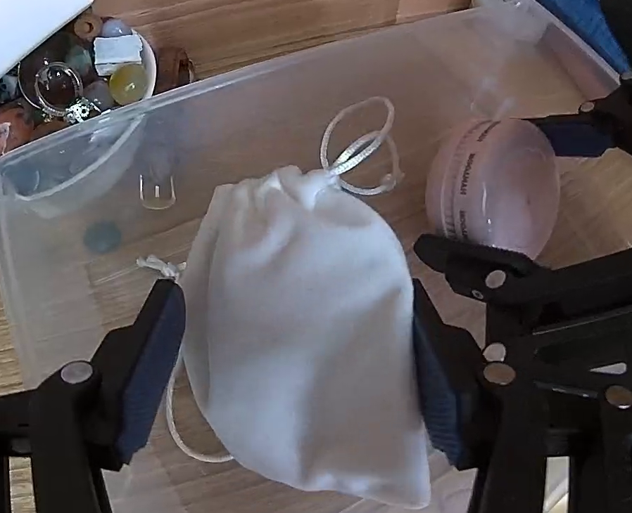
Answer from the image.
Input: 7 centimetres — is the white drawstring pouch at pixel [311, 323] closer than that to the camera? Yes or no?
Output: no
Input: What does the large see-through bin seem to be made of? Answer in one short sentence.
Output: It seems to be made of clear plastic.
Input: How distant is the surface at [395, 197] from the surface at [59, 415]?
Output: A string stretched from the surface at [59, 415] to the surface at [395, 197] would measure 17.5 centimetres.
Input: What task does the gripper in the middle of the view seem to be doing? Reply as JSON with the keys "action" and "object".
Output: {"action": "picking up or putting down", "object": "white cloth bag"}
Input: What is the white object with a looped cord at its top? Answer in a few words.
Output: A drawstring pouch
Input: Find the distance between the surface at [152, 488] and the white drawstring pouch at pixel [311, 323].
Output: As the crow flies, the surface at [152, 488] to the white drawstring pouch at pixel [311, 323] is 9.7 centimetres.
